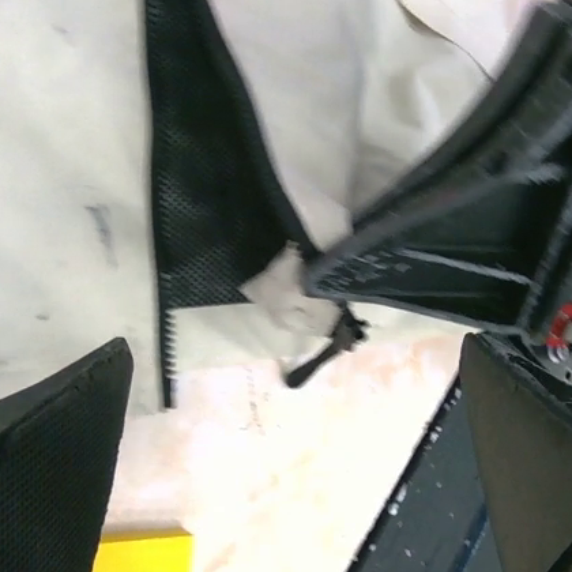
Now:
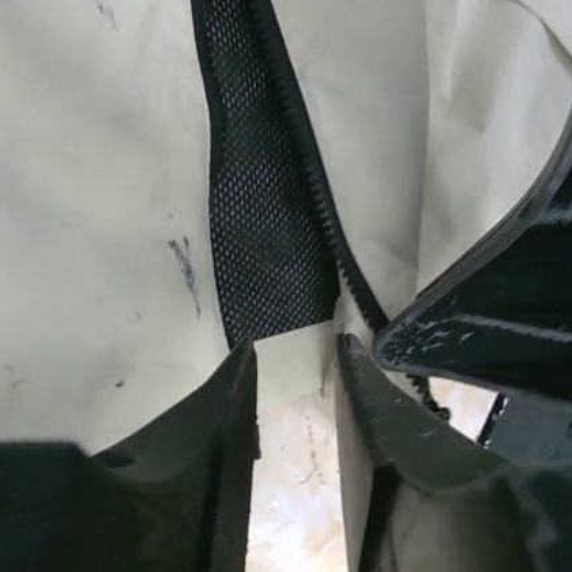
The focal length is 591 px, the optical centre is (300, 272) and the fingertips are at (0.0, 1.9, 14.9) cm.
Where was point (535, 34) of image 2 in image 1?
[468, 67]
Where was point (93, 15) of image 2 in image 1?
[54, 34]
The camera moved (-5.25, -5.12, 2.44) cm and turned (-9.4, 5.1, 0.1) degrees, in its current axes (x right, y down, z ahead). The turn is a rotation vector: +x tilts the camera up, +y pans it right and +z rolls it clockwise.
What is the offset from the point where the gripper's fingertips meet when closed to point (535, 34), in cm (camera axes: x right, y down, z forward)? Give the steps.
In image 1: (468, 67)
Lens distortion: small
Without the rotation = (468, 67) rotated by (9.4, -5.1, -0.1) degrees = (422, -44)
Shift in x = 422 − 535 = -113 px
Pixels from centre = 422 − 300 = 122 px
Depth = (focal length × move right − pixels from centre × move ahead) / shift = (591 × (-5.25) − 122 × 2.44) / (-113) = (-3102.75 − 297.68) / (-113) = -3400.43 / (-113) = 30.1 cm
Right of the camera ≈ 12.1 cm
Down from the camera ≈ -12.2 cm
From the fingertips = (right, down, depth) − fingertips = (12.1, -12.2, 30.1) − (0.0, 1.9, 14.9) = (12.1, -14.1, 15.2) cm
Would the fingertips close on that exact spot? no
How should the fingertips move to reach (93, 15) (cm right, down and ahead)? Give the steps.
In image 1: (54, 34)
Lens distortion: small
Without the rotation = (54, 34) rotated by (9.4, -5.1, -0.1) degrees = (-36, -102)
Shift in x = -36 − 93 = -129 px
Pixels from centre = -36 − 300 = -336 px
Depth = (focal length × move right − pixels from centre × move ahead) / shift = (591 × (-5.25) − (-336) × 2.44) / (-129) = (-3102.75 − (-819.84)) / (-129) = -2282.91 / (-129) = 17.7 cm
Right of the camera = (x − centre x) × depth / focal length = (93 − 300) × 17.7 / 591 = -6.2 cm
Down from the camera = (y − centre y) × depth / focal length = (15 − 272) × 17.7 / 591 = -7.7 cm
From the fingertips = (right, down, depth) − fingertips = (-6.2, -7.7, 17.7) − (0.0, 1.9, 14.9) = (-6.2, -9.6, 2.8) cm
Would the fingertips close on that exact spot? no
